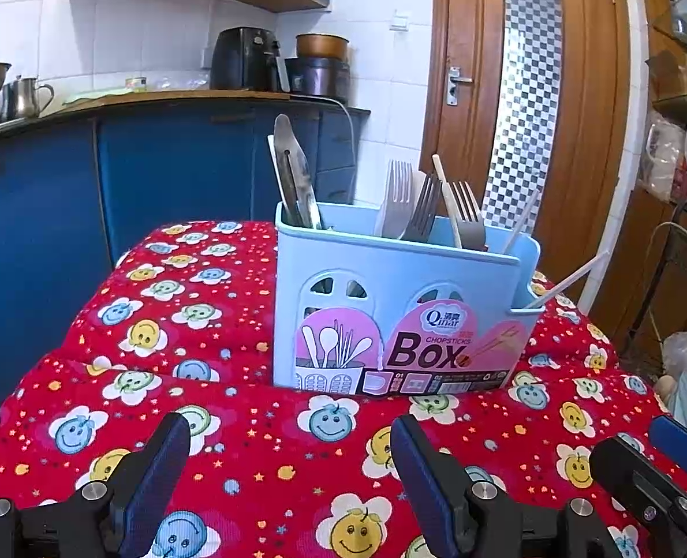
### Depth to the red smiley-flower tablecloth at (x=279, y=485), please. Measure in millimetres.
159

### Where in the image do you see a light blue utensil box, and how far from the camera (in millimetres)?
(x=394, y=306), 202 millimetres

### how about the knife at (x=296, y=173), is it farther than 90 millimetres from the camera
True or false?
True

